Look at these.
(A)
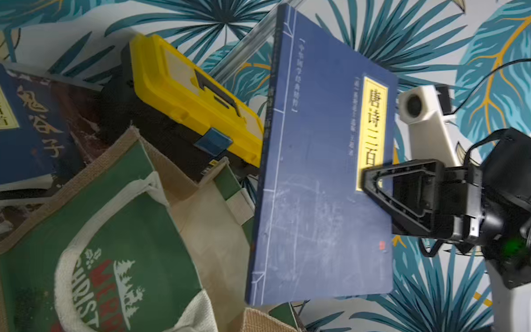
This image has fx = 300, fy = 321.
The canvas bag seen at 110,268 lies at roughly 12.2 inches from the camera.
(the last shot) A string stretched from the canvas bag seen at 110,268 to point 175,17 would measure 22.7 inches.
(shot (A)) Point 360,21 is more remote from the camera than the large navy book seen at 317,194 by 22.1 inches.
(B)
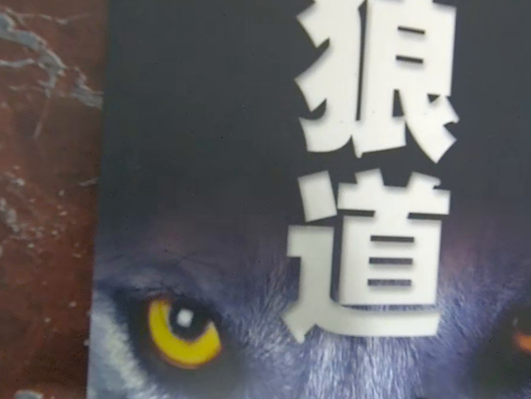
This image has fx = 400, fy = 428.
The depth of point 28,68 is 3.8 inches.
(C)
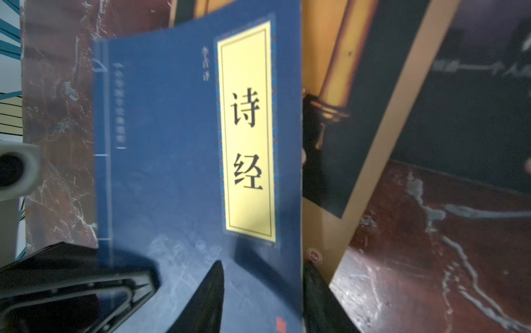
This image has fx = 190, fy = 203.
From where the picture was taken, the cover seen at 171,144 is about 4.7 inches away.
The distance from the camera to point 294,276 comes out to 3.4 inches.
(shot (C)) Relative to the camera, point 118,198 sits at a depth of 5.4 inches.
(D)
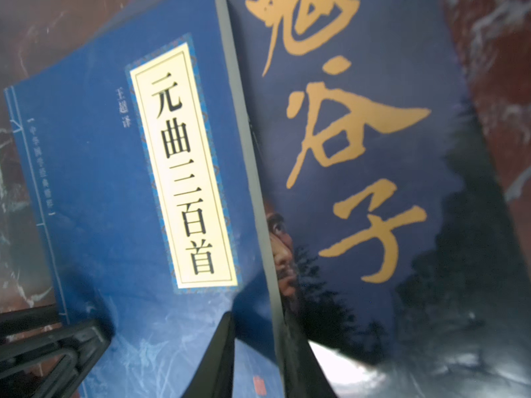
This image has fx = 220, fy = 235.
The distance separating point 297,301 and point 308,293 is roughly 0.2 inches.
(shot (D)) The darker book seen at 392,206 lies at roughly 3.4 inches from the camera.
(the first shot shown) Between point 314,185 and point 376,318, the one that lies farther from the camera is point 376,318.
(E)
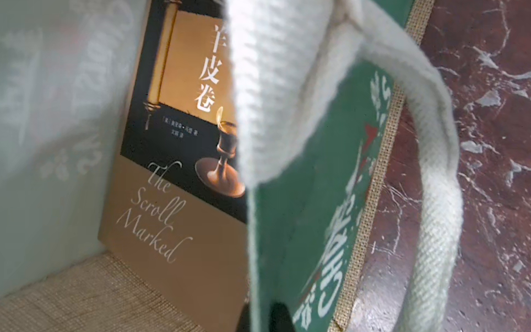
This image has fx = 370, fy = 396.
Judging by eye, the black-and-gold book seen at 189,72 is 9.0 inches from the camera.
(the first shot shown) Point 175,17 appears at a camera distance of 28.6 inches.
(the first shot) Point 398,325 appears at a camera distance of 28.5 inches.
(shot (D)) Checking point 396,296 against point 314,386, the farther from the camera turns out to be point 396,296.
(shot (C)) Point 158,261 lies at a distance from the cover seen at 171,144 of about 3.1 inches.
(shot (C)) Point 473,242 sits 3.3 inches from the camera.
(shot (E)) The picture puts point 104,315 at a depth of 9.2 inches.
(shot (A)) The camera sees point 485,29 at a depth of 25.1 inches.
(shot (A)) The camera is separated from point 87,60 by 27.6 inches.
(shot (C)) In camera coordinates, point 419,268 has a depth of 3.7 inches.
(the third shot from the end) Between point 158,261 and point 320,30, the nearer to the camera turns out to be point 320,30.
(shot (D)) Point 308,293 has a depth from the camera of 3.8 inches.
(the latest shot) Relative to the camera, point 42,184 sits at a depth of 9.1 inches.
